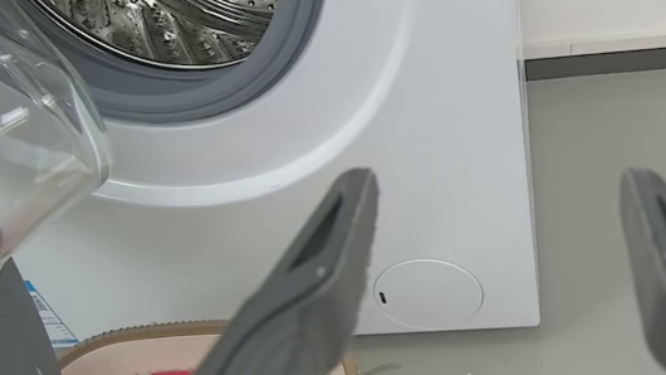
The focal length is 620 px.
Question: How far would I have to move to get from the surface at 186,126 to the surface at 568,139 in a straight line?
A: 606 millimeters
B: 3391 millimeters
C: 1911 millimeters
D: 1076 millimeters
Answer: A

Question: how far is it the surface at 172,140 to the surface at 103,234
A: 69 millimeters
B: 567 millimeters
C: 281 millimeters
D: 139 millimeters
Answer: D

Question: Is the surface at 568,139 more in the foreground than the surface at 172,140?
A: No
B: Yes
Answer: A

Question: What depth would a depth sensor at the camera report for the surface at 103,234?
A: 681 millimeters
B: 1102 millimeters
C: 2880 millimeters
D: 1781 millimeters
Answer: A

